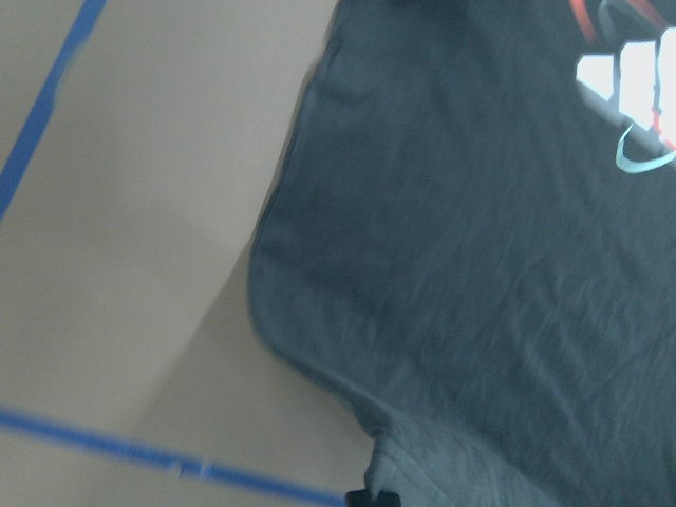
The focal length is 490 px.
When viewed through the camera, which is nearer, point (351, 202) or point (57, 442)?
point (57, 442)

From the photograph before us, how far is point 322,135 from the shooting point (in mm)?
329

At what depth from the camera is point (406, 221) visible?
0.345m

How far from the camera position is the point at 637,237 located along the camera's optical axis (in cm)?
43.5

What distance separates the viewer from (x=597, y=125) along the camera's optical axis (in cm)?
42.1

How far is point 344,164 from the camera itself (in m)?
0.334

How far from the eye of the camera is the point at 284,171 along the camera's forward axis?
1.043ft

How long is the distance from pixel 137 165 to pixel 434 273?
205mm

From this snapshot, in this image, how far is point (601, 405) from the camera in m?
0.396

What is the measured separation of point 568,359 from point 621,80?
0.252 meters

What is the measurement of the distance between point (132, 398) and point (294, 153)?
0.178 m

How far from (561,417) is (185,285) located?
294mm

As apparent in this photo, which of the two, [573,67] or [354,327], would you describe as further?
[573,67]

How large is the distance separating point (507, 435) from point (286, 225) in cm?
21.7

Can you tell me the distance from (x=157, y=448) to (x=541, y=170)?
343 millimetres

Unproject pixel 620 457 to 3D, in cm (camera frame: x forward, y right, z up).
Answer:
(39.7, 22.9, -16.4)

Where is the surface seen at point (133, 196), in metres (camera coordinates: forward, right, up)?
(0.287, -0.119, 0.035)

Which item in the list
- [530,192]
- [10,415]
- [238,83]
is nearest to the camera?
[10,415]

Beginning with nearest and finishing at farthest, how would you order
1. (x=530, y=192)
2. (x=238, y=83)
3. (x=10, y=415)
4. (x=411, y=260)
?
1. (x=10, y=415)
2. (x=238, y=83)
3. (x=411, y=260)
4. (x=530, y=192)

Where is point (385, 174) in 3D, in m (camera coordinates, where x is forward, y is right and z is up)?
(0.343, 0.032, 0.057)

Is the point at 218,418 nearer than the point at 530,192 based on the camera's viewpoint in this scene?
Yes

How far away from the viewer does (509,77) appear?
38.8 cm

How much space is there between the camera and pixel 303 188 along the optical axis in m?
0.322
